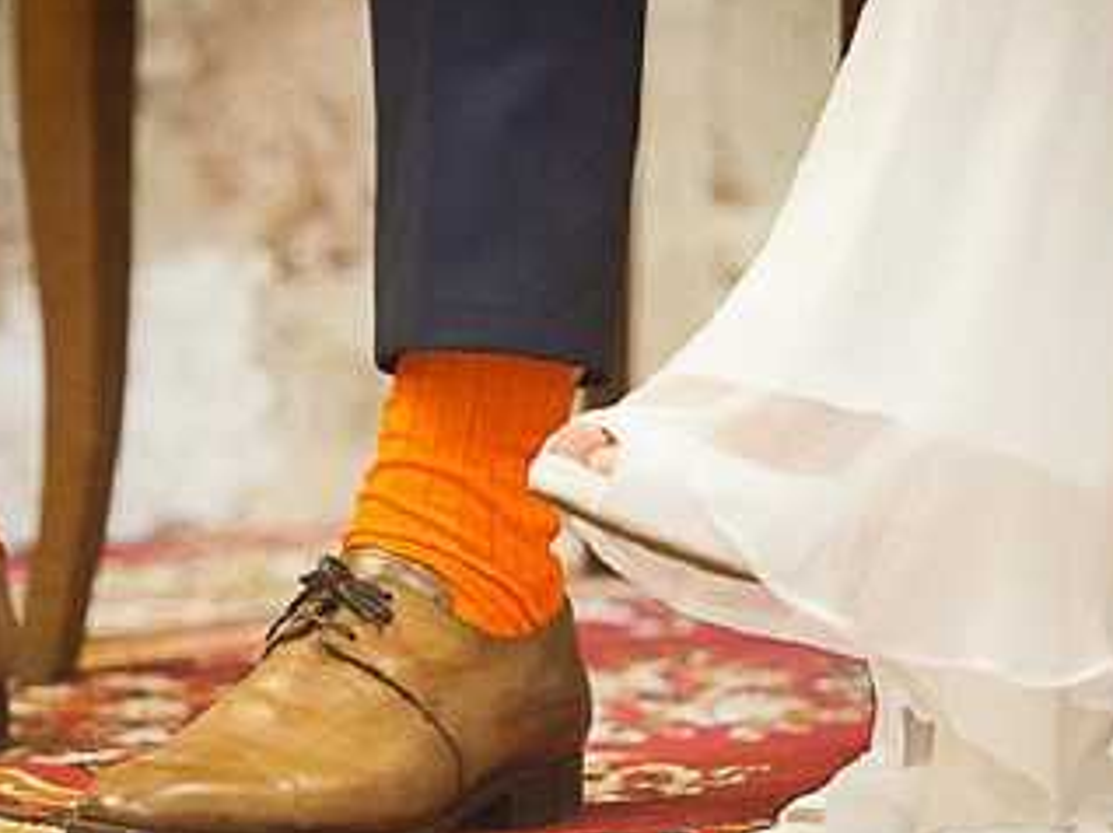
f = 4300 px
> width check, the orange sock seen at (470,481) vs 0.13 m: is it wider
no
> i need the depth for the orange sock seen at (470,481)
1.90 m
